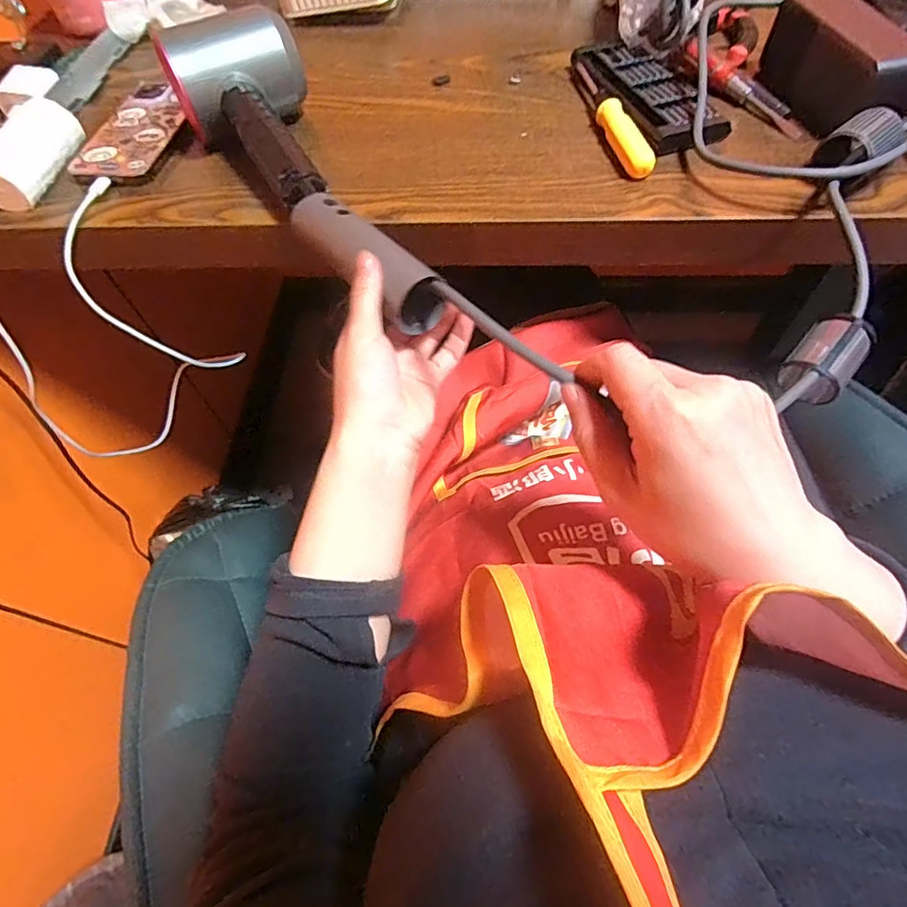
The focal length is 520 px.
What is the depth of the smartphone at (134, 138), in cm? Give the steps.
Edges: (167, 83), (83, 180)
Physical size across the line of sight ≈ 11.0 cm
Size in pixels = √((167 - 83)² + (180 - 83)²) = 128 px
Depth = focal length · physical size / size in pixels = 520 · 11.0 / 128 = 44.7 cm
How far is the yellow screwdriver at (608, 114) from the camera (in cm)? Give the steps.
Edges: (572, 64), (648, 176)
Physical size across the line of sight ≈ 11.0 cm
Size in pixels = √((648 - 572)² + (176 - 64)²) = 135 px
Depth = focal length · physical size / size in pixels = 520 · 11.0 / 135 = 42.4 cm
